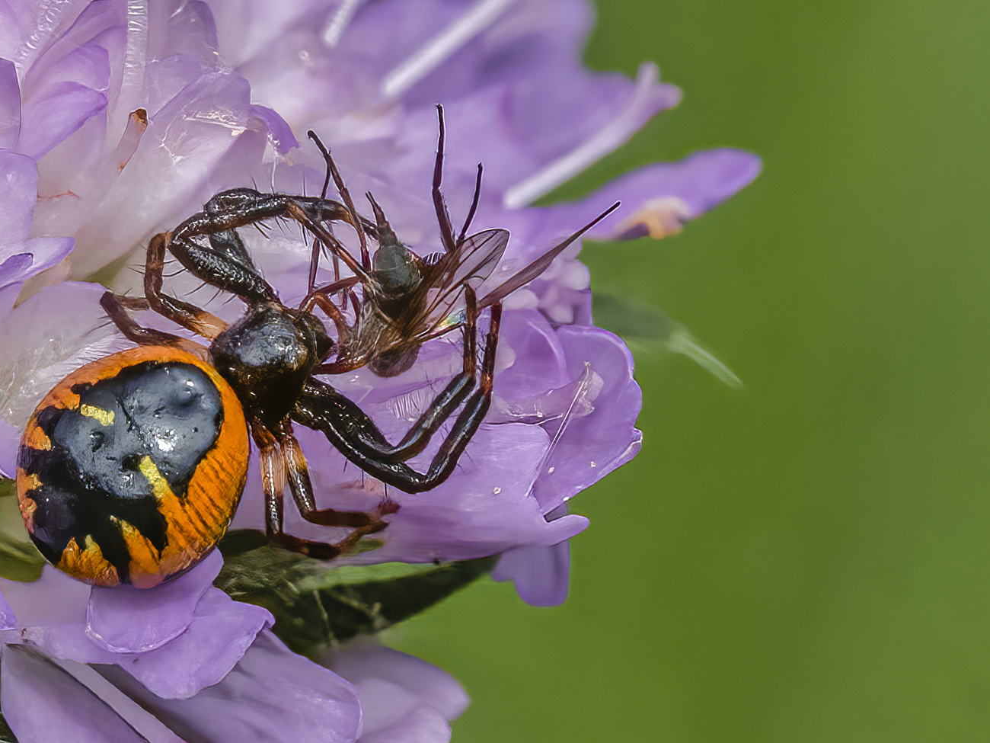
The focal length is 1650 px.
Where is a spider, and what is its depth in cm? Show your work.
Location: (194, 411)
Edges: (20, 489), (498, 326)
Size in the image = √((498 − 20)² + (489 − 326)²) = 505 px
Actual size ≈ 1.0 cm
Distance = focal length × actual size ÷ size in the image = 1650 × 1.0 ÷ 505 = 3.3 cm
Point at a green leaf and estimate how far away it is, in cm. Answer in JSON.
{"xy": [333, 590], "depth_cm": 3.9}
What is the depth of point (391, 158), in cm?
4.2
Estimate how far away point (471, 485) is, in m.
0.035
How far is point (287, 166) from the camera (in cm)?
3.8
